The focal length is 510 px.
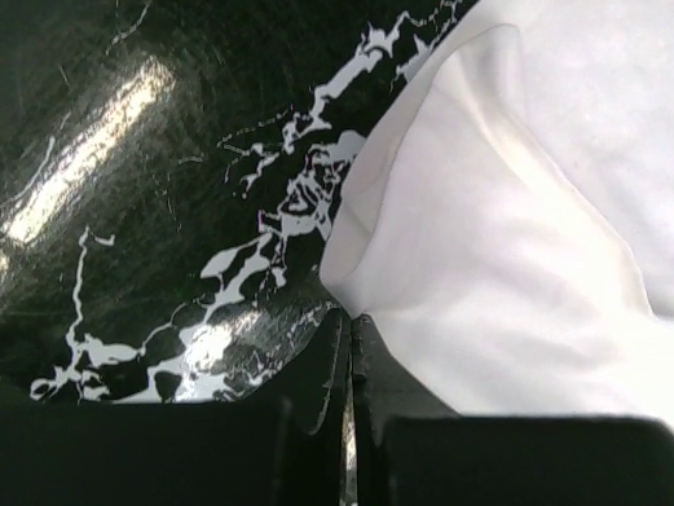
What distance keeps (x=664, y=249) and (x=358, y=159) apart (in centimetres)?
15.2

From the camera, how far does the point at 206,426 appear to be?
0.117 feet

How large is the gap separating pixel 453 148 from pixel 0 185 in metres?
0.16

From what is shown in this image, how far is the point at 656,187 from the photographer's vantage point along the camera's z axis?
0.22 metres

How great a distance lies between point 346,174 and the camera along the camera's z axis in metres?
0.19

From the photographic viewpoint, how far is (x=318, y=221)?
0.641ft

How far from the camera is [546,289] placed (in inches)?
8.35

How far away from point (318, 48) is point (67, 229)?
10.8 cm

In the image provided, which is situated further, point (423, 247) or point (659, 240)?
point (659, 240)

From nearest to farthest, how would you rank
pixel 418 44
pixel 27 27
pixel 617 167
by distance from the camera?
pixel 27 27
pixel 418 44
pixel 617 167

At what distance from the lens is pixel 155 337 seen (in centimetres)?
19.3

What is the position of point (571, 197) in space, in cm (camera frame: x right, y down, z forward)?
(9.8, -2.3, 20.6)

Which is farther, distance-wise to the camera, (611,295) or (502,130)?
(611,295)

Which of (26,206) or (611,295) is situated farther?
(611,295)

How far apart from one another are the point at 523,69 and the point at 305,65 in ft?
0.28

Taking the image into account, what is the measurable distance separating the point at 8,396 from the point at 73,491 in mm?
189

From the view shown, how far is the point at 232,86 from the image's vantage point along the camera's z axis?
17.8cm

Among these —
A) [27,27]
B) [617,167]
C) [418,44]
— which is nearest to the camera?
[27,27]

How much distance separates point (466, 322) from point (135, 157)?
0.469 feet

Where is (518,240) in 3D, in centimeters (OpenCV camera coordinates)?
(7.4, -0.5, 20.4)

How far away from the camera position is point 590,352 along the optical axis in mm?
226

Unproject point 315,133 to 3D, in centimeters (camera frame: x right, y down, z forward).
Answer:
(-0.8, -4.4, 18.7)

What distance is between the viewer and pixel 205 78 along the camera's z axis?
176mm
